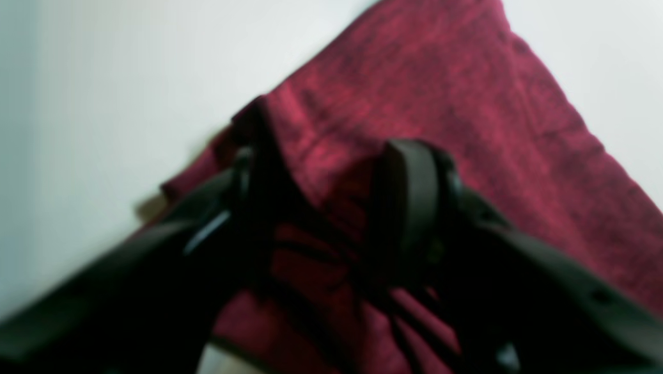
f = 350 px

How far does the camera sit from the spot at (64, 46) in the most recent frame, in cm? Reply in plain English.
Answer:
The z-distance from the camera to the spot at (64, 46) in the most recent frame is 10.6 cm.
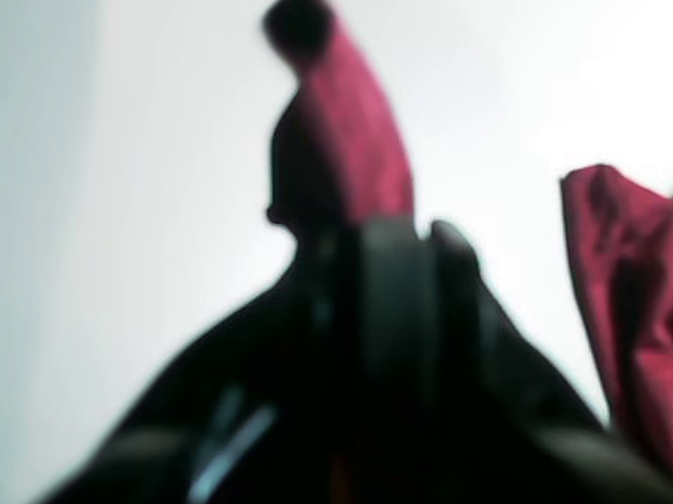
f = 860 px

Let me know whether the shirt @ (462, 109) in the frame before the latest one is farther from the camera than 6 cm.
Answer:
yes
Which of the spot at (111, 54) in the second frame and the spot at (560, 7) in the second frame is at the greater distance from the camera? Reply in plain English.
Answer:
In terms of distance to the camera, between the spot at (111, 54) in the second frame and the spot at (560, 7) in the second frame the larger belongs to the spot at (560, 7) in the second frame.
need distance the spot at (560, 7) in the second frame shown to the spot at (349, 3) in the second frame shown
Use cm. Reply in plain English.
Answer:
The estimated distance from the spot at (349, 3) in the second frame shown to the spot at (560, 7) in the second frame shown is 12.9 cm.
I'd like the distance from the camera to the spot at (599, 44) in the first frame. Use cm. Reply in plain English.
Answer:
The camera sees the spot at (599, 44) in the first frame at a depth of 18.6 cm.
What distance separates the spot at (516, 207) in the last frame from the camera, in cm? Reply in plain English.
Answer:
The camera is separated from the spot at (516, 207) in the last frame by 37.5 cm.
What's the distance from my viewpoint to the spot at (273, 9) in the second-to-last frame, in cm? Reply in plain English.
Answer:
The spot at (273, 9) in the second-to-last frame appears at a camera distance of 12.8 cm.
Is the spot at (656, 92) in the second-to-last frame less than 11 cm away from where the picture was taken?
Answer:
no
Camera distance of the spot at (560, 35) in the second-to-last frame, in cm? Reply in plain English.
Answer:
The picture puts the spot at (560, 35) in the second-to-last frame at a depth of 17.9 cm.
